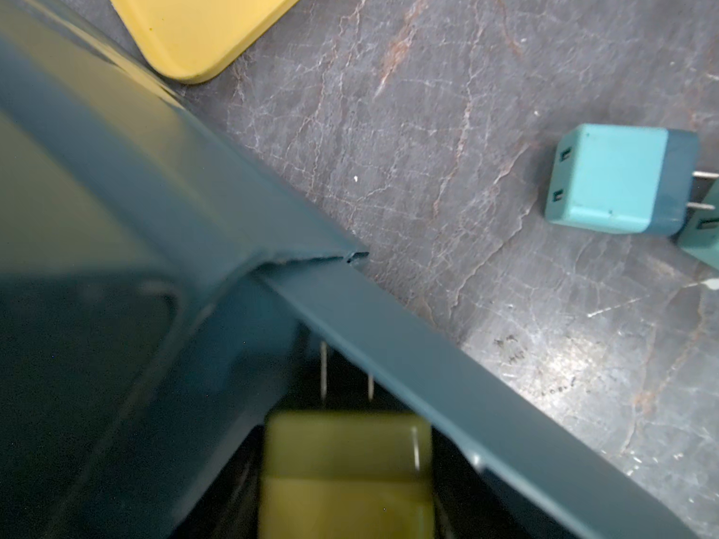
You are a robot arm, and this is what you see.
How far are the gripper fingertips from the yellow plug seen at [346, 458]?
0.021 m
